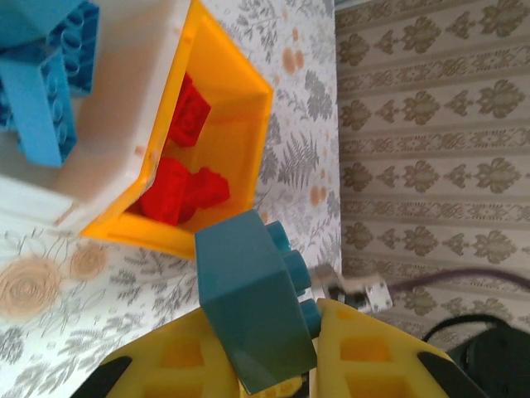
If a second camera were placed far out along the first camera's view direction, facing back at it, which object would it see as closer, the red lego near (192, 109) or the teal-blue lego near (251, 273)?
the red lego

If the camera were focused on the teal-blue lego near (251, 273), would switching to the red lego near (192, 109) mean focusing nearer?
no

